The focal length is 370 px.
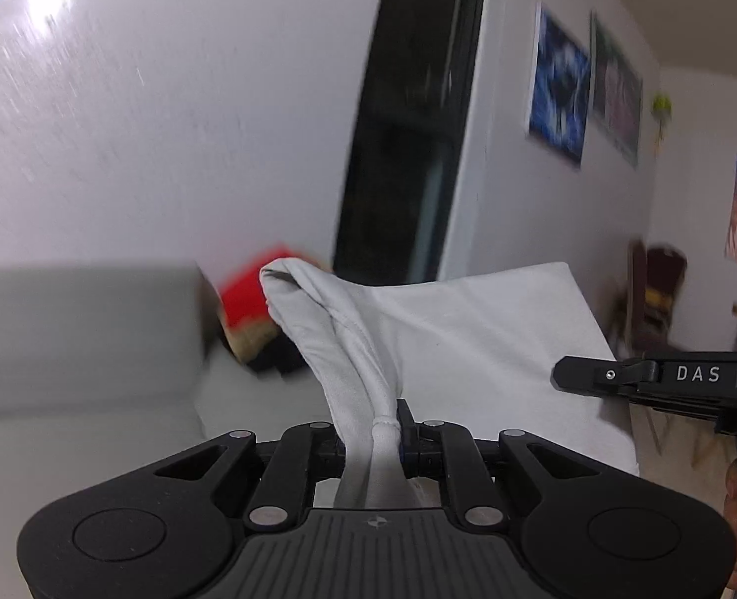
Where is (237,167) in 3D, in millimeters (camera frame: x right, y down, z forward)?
(-316, -322, 815)

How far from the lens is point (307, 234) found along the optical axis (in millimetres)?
961

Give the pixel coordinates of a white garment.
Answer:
(456, 348)

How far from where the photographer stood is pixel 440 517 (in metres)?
0.06

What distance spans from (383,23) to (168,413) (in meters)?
1.18

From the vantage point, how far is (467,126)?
1.19 metres

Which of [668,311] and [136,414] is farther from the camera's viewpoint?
[668,311]

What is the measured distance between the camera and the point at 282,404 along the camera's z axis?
581 millimetres

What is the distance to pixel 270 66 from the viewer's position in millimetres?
776

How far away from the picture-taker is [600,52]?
1.34 m

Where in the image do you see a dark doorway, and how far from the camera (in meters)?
[406,135], 1.107 meters

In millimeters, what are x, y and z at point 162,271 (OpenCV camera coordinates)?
(-436, -64, 694)

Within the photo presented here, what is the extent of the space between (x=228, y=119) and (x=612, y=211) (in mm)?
2117

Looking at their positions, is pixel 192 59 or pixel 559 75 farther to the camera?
pixel 559 75

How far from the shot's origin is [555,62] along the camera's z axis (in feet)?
3.97

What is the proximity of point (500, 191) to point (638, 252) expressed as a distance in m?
0.95

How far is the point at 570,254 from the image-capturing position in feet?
5.57

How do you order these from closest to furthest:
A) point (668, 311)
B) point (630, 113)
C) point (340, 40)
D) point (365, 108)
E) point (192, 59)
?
point (192, 59) → point (340, 40) → point (365, 108) → point (630, 113) → point (668, 311)

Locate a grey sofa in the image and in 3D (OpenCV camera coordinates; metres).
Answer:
[79, 328], at (-0.582, 0.049, 0.574)

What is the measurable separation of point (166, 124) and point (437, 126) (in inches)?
33.27
